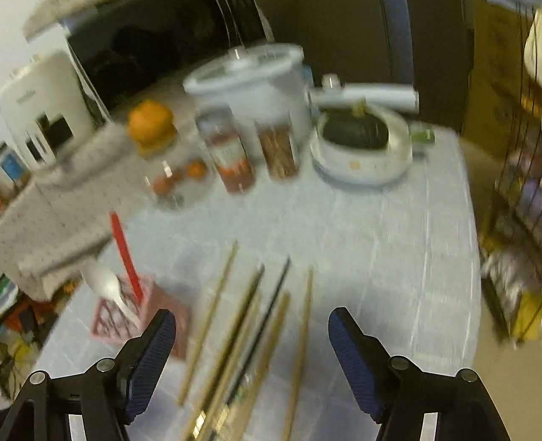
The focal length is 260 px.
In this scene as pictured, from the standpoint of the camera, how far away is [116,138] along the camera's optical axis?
0.541 metres

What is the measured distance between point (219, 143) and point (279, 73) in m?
0.146

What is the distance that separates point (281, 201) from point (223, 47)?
437 millimetres

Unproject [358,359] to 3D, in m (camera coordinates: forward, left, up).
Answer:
(0.076, -0.031, -0.047)

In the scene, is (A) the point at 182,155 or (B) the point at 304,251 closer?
(B) the point at 304,251

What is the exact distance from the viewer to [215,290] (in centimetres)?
32.7

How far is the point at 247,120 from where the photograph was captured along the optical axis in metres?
0.406

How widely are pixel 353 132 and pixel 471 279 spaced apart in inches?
9.87

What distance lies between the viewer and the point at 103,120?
1.816 ft

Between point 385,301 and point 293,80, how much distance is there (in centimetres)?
36.6

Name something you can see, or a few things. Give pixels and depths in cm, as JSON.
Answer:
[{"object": "worktop", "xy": [378, 252], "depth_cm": 31.2}]

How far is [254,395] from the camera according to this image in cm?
22.6

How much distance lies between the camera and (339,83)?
41.5 cm

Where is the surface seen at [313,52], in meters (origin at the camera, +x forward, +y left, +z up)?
(0.686, -0.142, 0.532)

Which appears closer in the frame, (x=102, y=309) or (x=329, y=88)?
(x=102, y=309)

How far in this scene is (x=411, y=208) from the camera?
34.3 cm

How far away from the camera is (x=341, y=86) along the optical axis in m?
0.415

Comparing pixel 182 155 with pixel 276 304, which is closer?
pixel 276 304
